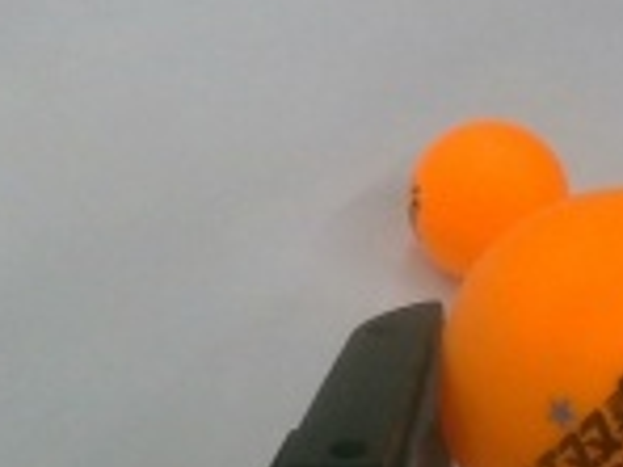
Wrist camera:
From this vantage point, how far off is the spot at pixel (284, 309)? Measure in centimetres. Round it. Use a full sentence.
In camera coordinates, the spot at pixel (284, 309) has a depth of 23 cm.
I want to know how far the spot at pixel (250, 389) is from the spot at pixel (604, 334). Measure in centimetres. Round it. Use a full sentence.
The distance from the spot at pixel (250, 389) to the spot at pixel (604, 334) is 15 cm.
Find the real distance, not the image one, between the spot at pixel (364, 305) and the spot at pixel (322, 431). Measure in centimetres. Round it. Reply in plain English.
Straight-line distance, the spot at pixel (364, 305) to the spot at pixel (322, 431): 15 cm.
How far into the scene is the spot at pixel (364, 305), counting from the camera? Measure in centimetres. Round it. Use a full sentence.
Along the camera's viewing axis, the spot at pixel (364, 305) is 23 cm out.
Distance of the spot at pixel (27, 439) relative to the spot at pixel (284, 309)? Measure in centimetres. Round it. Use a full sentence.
The segment joining the spot at pixel (284, 309) and the spot at pixel (27, 439) has a length of 6 cm.
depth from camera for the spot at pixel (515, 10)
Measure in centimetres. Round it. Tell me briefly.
The depth of the spot at pixel (515, 10) is 33 cm.
